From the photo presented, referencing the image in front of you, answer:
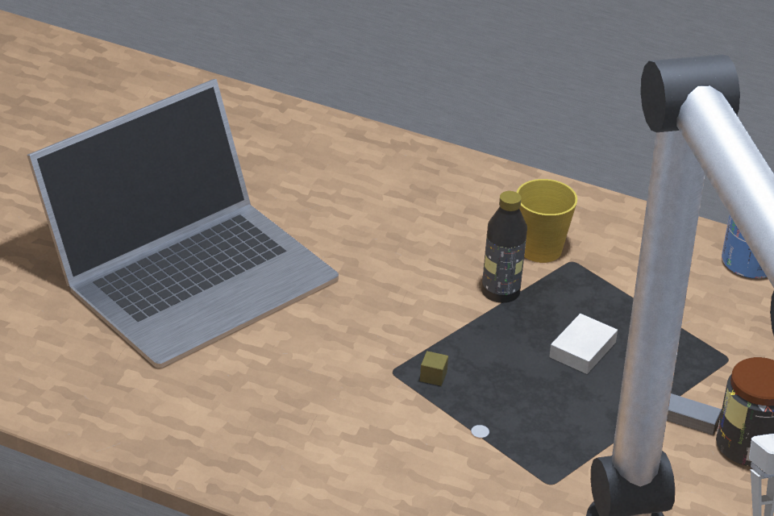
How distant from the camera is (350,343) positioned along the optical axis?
2753 millimetres

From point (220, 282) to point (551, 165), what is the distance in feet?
4.906

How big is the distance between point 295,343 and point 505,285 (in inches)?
12.39

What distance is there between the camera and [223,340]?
108.10 inches

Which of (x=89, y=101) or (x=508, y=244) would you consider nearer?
(x=508, y=244)

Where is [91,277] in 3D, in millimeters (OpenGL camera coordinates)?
(-421, -28, -2822)

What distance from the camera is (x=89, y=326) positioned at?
2756mm

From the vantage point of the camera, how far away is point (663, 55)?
4.551 meters

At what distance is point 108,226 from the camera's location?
2.833 meters

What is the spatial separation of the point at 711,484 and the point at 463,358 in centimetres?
39.0

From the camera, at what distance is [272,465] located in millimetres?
2556

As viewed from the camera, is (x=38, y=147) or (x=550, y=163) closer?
(x=38, y=147)

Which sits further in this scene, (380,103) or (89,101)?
(380,103)

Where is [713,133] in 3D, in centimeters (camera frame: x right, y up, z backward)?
(33.2, 12.7, -201.6)

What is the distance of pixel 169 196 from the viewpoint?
289.0 centimetres

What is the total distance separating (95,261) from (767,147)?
1920 mm

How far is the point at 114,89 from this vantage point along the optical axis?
3.228 m
